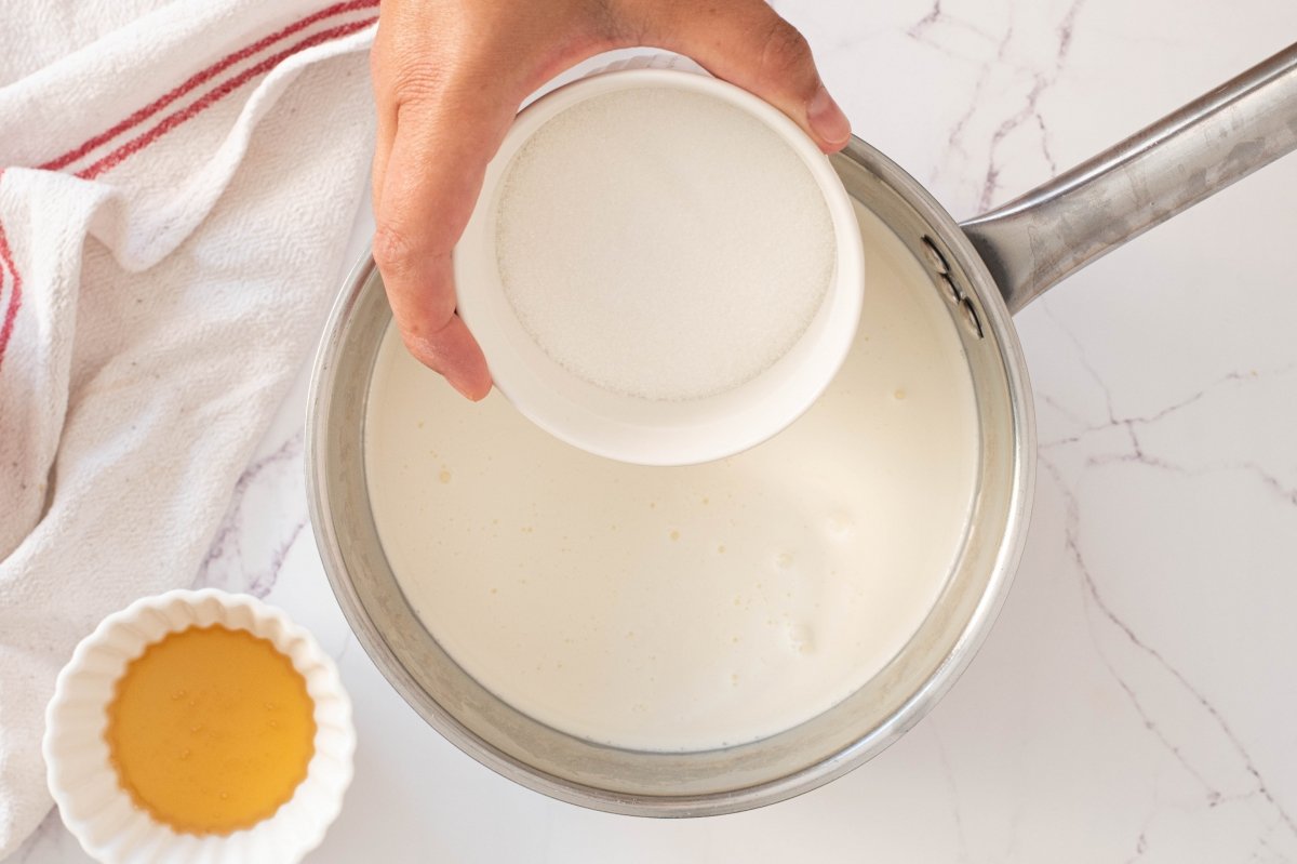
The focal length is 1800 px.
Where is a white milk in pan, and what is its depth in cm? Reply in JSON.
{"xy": [686, 539], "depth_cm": 48.7}
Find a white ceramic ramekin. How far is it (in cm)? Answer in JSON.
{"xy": [641, 415], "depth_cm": 44.1}
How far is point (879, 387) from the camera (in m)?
0.49
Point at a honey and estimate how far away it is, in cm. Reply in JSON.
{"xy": [212, 729], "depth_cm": 49.0}
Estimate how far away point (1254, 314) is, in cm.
50.7
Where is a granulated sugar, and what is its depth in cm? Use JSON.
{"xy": [662, 244], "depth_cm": 42.0}
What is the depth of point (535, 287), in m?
0.43
